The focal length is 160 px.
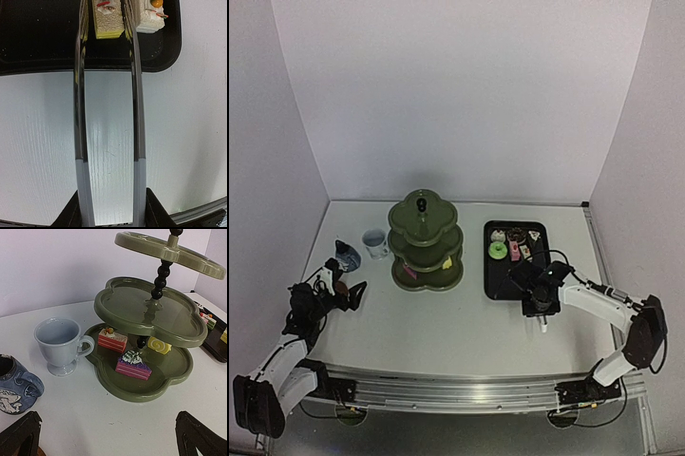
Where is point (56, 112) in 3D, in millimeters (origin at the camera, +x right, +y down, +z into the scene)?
(-67, -1, 186)

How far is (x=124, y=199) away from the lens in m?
0.23

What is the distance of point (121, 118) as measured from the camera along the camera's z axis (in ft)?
0.65

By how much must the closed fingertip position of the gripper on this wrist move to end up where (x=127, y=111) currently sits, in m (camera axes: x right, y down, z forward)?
(0.017, -0.054, 0.105)

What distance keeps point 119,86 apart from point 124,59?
0.107 ft

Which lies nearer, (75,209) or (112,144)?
(75,209)

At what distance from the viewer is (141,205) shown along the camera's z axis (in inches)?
2.87

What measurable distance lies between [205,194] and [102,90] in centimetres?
27.6

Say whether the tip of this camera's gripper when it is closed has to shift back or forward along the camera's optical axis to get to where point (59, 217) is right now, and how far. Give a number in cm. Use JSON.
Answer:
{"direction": "back", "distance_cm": 2.9}

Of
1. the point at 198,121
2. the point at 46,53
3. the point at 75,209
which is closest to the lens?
the point at 75,209

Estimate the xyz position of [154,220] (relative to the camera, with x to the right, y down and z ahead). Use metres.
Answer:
(0.019, 0.050, 0.063)

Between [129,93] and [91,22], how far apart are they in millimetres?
96

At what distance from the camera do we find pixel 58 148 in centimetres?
19.6

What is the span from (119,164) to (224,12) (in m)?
0.29

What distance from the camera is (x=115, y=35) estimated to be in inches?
6.32

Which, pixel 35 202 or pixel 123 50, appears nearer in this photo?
pixel 123 50

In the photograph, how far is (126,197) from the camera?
0.744 feet

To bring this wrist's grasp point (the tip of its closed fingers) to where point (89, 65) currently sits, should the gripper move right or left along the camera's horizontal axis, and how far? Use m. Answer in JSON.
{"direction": "left", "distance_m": 0.025}

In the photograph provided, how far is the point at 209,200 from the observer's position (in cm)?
26.5

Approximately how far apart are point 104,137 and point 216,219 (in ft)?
1.08

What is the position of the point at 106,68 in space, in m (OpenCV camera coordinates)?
(-0.007, -0.046, 0.161)

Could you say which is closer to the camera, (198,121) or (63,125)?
(63,125)

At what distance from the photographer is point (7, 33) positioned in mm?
155

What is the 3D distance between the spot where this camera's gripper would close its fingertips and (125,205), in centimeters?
16.7

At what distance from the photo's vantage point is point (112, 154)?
0.21 meters

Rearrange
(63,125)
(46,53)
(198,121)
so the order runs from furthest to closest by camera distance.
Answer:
(198,121)
(63,125)
(46,53)

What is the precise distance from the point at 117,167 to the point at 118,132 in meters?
0.05
